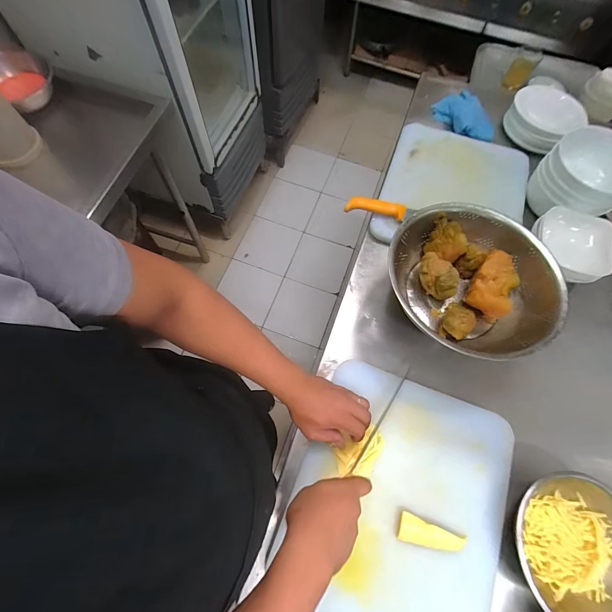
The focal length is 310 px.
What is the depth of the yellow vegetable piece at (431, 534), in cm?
49.2
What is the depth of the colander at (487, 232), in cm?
57.6
